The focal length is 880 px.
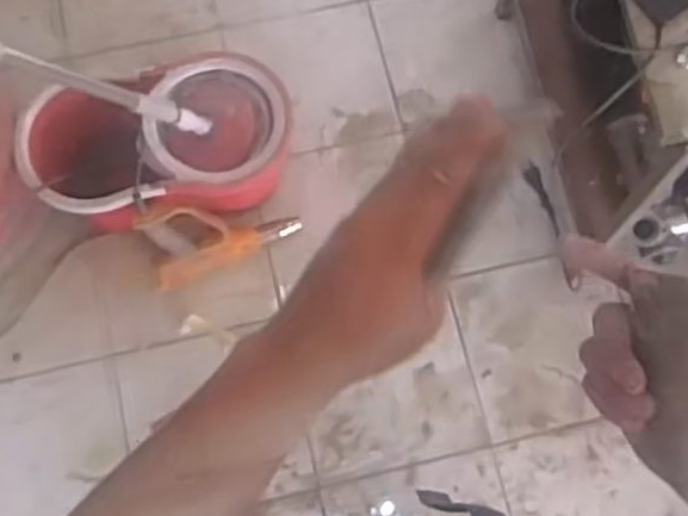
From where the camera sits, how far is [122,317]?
160.4 centimetres

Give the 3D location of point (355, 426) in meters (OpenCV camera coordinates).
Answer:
(0.020, 0.281, 1.485)

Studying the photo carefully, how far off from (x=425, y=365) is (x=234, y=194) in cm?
44.5

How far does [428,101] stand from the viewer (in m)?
1.617

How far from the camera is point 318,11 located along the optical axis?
5.760 feet

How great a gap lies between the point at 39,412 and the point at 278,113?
2.184 ft

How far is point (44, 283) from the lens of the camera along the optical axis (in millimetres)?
1564

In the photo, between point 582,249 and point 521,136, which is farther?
point 521,136

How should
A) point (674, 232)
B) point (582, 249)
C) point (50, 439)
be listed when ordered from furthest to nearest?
point (50, 439)
point (674, 232)
point (582, 249)

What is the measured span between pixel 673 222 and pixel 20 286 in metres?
1.127

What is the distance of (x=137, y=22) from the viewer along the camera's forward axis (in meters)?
1.723

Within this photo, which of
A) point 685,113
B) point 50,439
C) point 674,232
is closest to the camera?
point 685,113

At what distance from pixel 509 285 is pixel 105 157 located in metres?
0.765

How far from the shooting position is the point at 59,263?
61.17 inches

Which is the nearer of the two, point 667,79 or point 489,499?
point 667,79

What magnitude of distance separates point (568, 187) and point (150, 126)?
0.714m

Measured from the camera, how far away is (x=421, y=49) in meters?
1.690

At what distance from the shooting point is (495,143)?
1.411ft

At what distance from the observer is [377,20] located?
5.686ft

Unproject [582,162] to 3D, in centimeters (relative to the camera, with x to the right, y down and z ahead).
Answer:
(41.2, -16.5, 150.4)

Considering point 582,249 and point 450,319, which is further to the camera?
point 450,319

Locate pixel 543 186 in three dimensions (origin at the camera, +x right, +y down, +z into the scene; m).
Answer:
(0.354, -0.127, 1.553)

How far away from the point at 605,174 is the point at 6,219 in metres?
1.016
